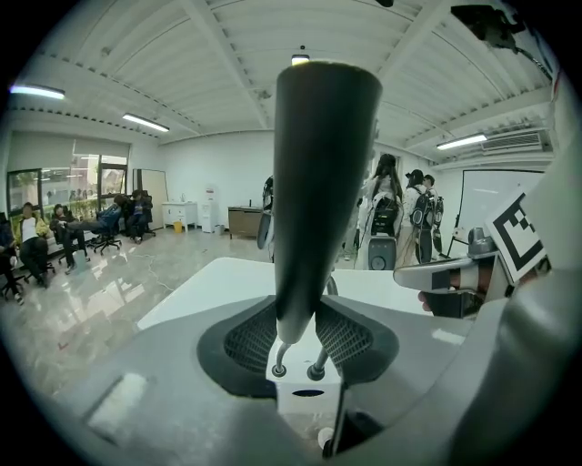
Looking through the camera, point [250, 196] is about 3.3 meters away.
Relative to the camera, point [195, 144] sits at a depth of 3.0 meters.
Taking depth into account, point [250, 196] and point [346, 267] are 2.7 meters apart.
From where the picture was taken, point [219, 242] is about 2.7 meters away.
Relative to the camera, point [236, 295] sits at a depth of 0.7 meters.
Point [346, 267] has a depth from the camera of 2.2 meters.
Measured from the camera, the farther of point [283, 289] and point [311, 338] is point [311, 338].
